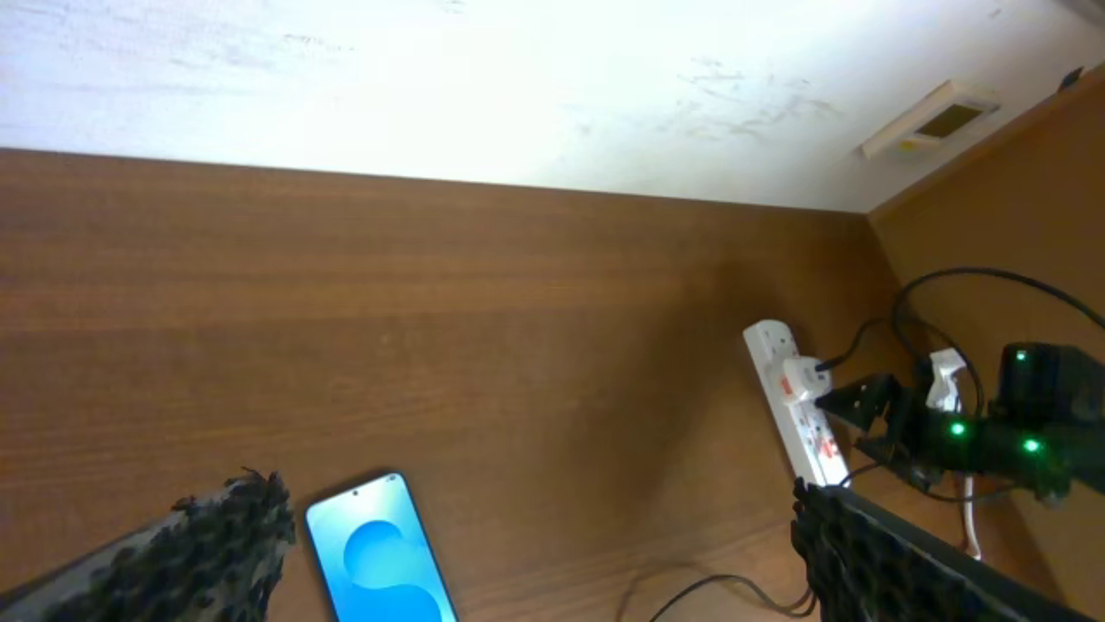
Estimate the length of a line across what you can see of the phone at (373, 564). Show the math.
Real size ≈ 7.2 cm
Edges: (326, 582), (428, 545)
Size in the image = √((428 − 326)² + (582 − 545)²) = 109 px
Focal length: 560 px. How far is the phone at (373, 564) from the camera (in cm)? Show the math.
Depth = focal length × real size ÷ size in the image = 560 × 7.2 ÷ 109 = 37.0 cm
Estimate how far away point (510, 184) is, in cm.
62.1
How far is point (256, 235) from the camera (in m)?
0.466
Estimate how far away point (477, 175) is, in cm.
59.1
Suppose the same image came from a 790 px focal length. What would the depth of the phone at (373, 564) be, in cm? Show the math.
Depth = focal length × real size ÷ size in the image = 790 × 7.2 ÷ 109 = 52.2 cm
